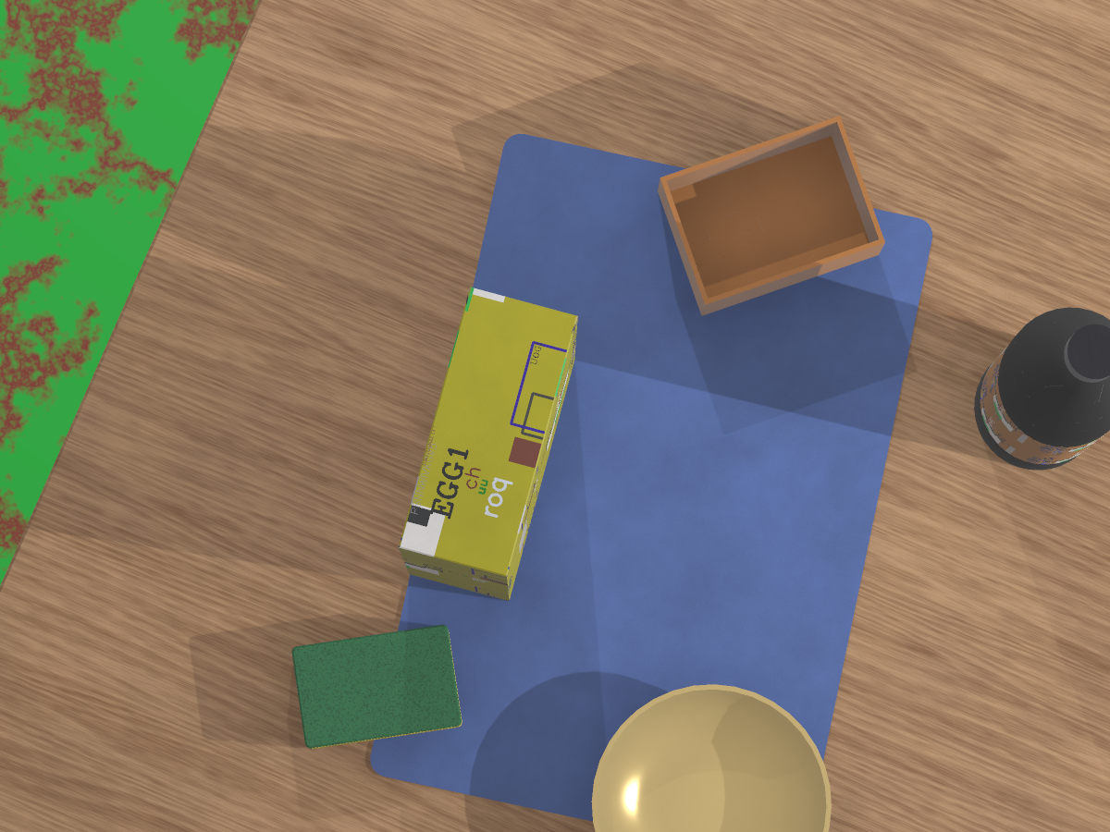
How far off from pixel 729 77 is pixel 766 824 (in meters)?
0.451

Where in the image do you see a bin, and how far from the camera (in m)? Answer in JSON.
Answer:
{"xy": [770, 215], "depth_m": 2.902}

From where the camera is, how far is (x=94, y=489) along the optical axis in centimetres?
288.9

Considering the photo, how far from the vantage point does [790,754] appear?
9.375 ft

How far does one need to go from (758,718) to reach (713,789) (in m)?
0.052

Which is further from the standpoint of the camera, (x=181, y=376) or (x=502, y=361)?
(x=181, y=376)

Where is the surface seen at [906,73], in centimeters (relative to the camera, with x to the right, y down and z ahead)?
(21.3, -20.7, 291.6)

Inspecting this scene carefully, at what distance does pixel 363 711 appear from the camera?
2.849 meters

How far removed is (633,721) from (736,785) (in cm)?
7.8

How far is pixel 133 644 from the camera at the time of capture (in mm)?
2880

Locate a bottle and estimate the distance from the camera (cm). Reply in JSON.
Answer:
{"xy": [1048, 390], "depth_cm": 267.2}

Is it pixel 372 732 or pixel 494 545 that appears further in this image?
pixel 372 732

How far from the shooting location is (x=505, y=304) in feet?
8.766

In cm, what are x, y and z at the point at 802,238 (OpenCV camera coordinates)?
(14.9, -10.7, 290.1)

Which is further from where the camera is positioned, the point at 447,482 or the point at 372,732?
the point at 372,732

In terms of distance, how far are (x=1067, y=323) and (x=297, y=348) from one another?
489mm

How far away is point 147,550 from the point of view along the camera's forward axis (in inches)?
113.60

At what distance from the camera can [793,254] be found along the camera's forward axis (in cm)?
290.0

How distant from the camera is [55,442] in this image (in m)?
3.574
